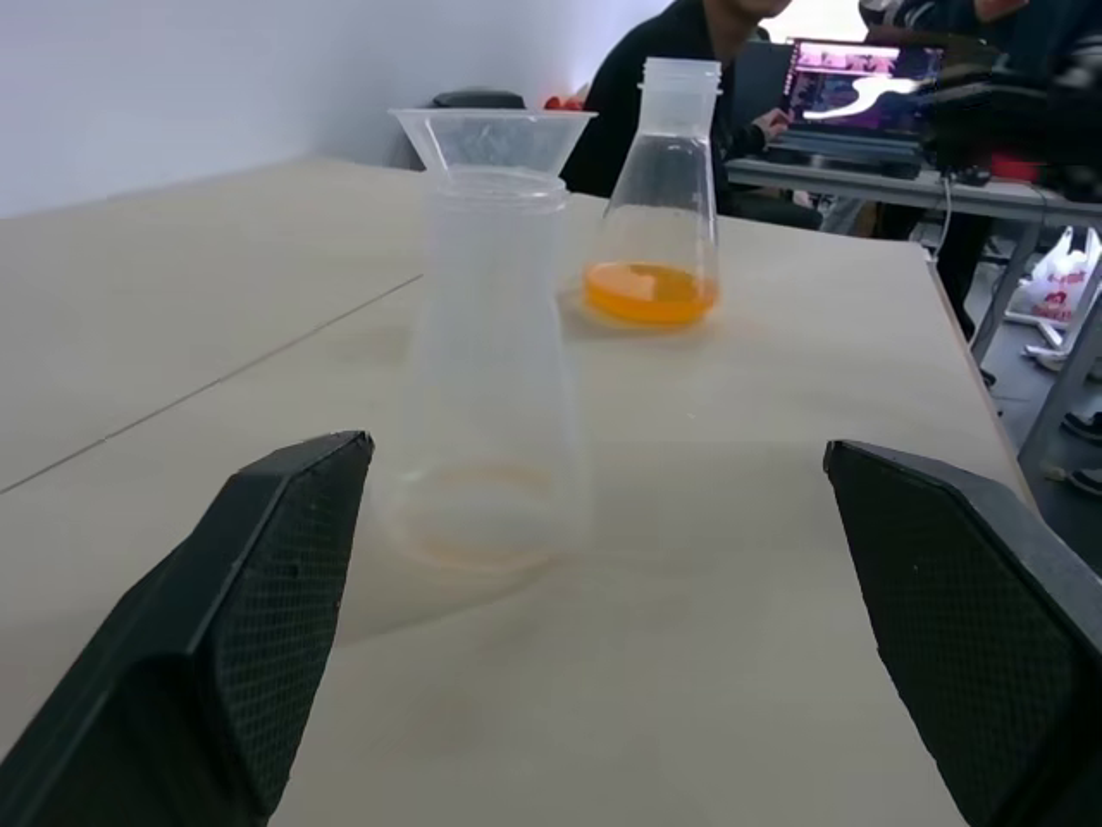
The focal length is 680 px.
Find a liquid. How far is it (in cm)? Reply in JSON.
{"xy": [648, 293], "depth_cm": 43.2}
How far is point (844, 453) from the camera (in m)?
0.10
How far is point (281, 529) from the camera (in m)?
0.07
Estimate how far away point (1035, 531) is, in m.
0.07
